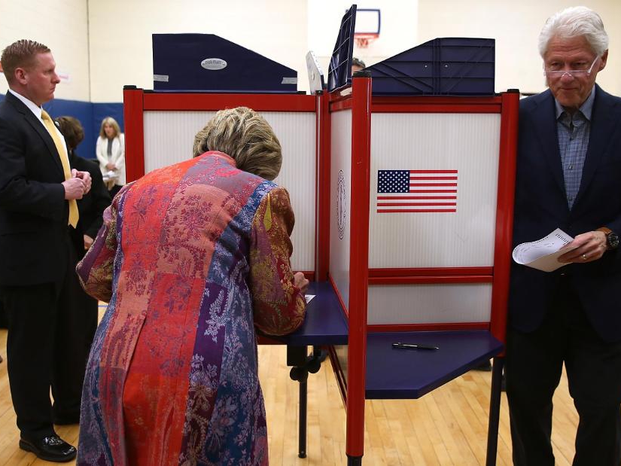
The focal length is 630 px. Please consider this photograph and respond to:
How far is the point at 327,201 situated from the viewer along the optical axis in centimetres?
219

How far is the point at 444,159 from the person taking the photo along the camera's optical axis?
6.60 ft

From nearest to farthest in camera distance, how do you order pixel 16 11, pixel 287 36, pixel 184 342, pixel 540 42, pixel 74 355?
pixel 184 342, pixel 540 42, pixel 74 355, pixel 16 11, pixel 287 36

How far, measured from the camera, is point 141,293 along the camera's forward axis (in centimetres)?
137

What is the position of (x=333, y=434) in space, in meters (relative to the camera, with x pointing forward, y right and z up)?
(2.86, 0.11, -0.91)

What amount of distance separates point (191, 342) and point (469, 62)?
3.98 feet

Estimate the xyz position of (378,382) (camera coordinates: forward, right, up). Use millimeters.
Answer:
(1725, 186, -406)

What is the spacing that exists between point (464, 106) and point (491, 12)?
10.1m

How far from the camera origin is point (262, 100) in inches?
83.3

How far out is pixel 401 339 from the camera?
2.05 m

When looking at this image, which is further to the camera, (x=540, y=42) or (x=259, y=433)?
(x=540, y=42)

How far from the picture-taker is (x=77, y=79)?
1039 cm

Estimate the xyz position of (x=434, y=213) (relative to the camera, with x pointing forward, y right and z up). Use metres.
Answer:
(2.03, 0.40, 0.06)

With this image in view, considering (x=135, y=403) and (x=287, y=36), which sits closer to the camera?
(x=135, y=403)

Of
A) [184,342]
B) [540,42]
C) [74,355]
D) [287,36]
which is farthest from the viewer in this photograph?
[287,36]

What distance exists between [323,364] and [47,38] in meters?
7.57

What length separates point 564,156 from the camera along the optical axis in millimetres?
1808

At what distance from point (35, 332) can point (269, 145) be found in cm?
149

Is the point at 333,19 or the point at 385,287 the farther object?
the point at 333,19

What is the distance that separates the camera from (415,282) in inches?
81.6

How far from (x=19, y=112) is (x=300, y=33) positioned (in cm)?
908

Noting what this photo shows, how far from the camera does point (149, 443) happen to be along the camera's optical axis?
54.6 inches

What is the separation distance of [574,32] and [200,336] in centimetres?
124
